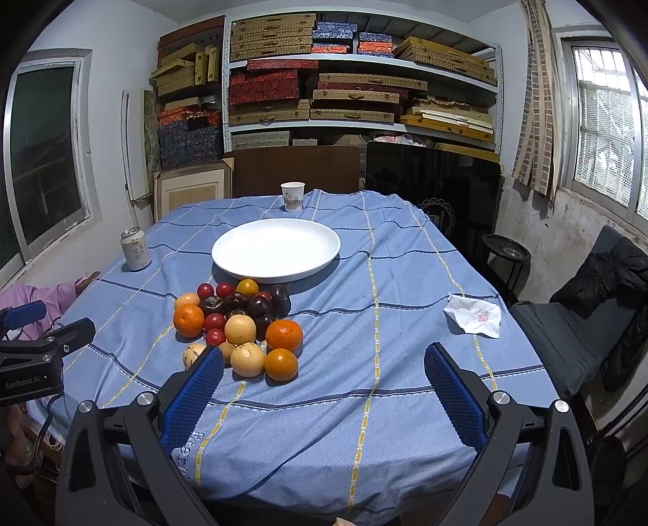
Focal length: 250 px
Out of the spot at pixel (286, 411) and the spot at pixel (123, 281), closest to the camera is the spot at pixel (286, 411).
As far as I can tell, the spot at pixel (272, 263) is 18.9 inches from the camera.
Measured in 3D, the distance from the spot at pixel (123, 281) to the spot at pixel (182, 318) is 11.4 inches.
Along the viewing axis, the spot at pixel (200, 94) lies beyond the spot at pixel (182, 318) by 43.7 inches.
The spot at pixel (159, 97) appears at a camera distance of 47.0 inches.
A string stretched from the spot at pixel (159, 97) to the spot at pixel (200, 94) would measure 13.5 inches.
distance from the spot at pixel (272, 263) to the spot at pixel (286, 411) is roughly 12.1 inches
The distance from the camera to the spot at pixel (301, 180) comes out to 59.8 inches.
